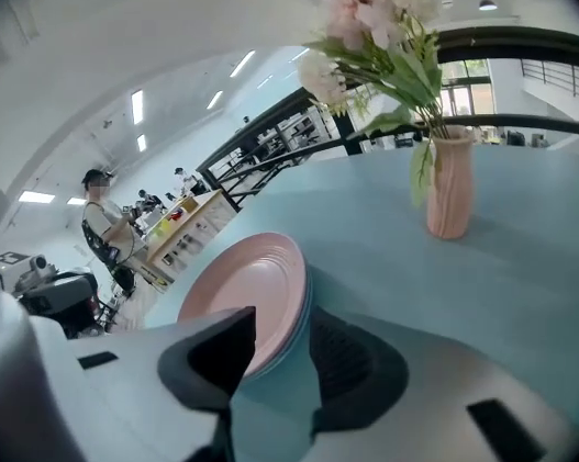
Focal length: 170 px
How far back from the lens is the pink plate @ (235, 290)? Measure in mm. Format: JSON
Answer:
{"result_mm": 293}
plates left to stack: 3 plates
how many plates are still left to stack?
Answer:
there are 3 plates left to stack.
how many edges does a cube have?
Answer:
12 edges
Would pixel (422, 217) be more than 100 mm from the camera in this shot? Format: JSON
Answer:
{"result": true}
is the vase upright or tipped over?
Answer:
upright
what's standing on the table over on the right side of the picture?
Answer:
it's a pink vase with flowers in it.
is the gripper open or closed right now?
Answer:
the gripper is open.
